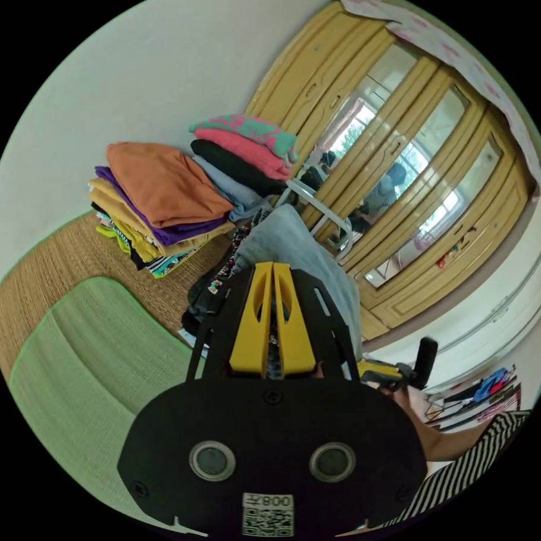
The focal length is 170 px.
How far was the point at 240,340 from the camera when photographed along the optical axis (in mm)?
71

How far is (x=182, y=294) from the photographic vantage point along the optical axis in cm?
36.6

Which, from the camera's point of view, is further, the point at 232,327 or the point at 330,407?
the point at 232,327

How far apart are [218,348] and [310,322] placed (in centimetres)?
4.5

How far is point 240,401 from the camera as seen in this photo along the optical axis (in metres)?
0.045

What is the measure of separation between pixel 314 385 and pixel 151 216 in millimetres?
325

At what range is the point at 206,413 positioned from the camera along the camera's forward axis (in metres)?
0.040

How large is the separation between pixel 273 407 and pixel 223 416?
1.7cm

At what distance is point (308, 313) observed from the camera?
0.274ft

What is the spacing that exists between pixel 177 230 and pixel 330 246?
0.765 m

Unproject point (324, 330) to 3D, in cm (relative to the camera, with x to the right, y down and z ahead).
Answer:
(2.6, 2.9, 7.5)

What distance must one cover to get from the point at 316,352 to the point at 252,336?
0.030 meters

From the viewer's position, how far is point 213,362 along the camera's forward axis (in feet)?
0.201

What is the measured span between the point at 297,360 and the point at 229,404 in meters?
0.033

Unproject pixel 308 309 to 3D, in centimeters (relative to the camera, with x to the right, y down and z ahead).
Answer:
(2.0, 2.1, 8.6)

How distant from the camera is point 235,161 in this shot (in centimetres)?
40.0

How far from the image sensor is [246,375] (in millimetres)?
61

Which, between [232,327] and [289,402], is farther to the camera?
[232,327]

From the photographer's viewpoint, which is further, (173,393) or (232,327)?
(232,327)

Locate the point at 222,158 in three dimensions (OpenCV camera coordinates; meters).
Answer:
(-0.137, -0.314, 0.397)

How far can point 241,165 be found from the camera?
1.327ft
